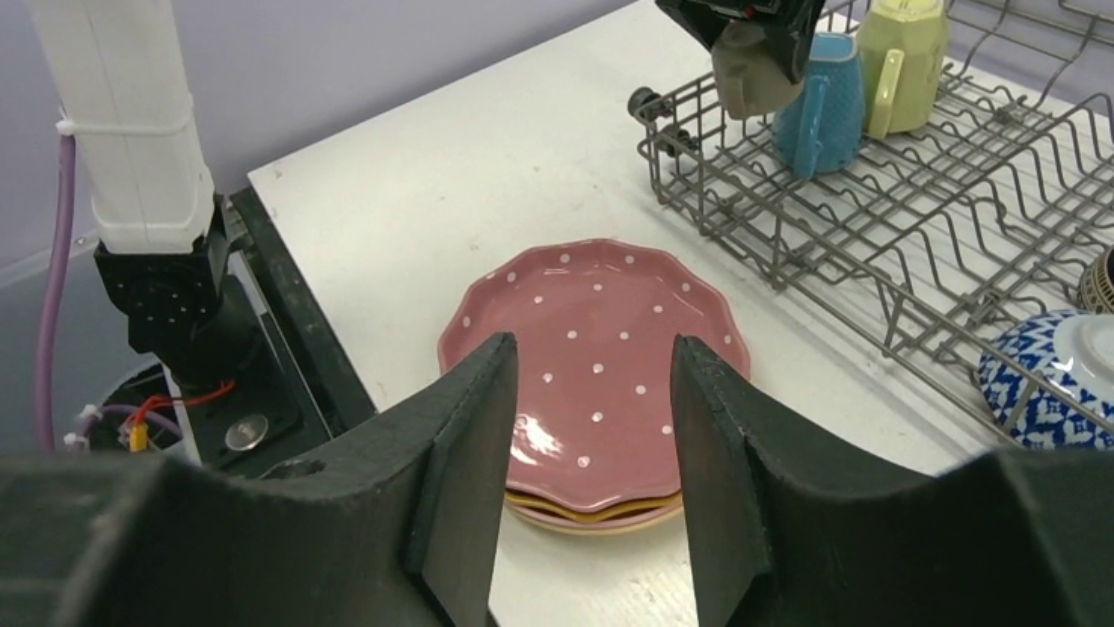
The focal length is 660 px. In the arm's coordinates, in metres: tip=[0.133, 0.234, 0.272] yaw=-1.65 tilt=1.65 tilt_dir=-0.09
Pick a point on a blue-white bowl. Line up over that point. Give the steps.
Blue-white bowl: at (1101, 358)
Where the gripper would land: below the image
Offset right in the image ≈ 0.260 m
Offset up in the image ≈ 0.125 m
Image right, in the arm's axes = (cos(yaw), sin(yaw)) = (cos(-1.65), sin(-1.65)) = (-0.079, -0.997)
Image up, in the arm's axes = (-sin(yaw), cos(yaw)) = (0.997, -0.079)
Move = offset right × image right + offset up × image up = 0.260 × (-0.079, -0.997) + 0.125 × (0.997, -0.079) = (0.104, -0.269) m
Target = tip + move = (0.133, 0.234) + (0.104, -0.269) = (0.237, -0.035) m
Distance to move = √(0.104² + (-0.269)²) = 0.288 m
Lined up before the move (within 0.02 m)? 0.288 ≥ 0.02, so no
